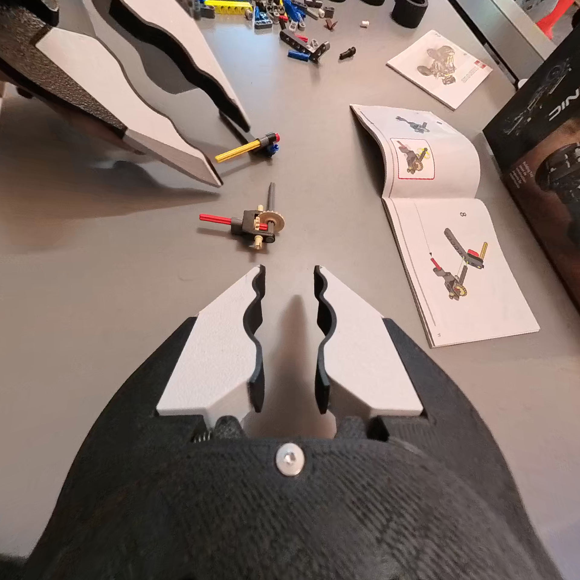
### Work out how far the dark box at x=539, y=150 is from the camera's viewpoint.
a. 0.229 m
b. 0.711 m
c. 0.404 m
a. 0.229 m

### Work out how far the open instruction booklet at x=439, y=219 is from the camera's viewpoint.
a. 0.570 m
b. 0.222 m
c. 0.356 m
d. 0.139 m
b. 0.222 m

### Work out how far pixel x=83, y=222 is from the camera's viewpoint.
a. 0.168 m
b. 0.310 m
a. 0.168 m

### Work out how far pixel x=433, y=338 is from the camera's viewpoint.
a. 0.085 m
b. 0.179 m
b. 0.179 m

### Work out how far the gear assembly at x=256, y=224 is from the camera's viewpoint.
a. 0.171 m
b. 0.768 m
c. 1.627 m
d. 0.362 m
a. 0.171 m

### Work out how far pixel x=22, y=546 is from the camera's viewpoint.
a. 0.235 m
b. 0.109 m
b. 0.109 m

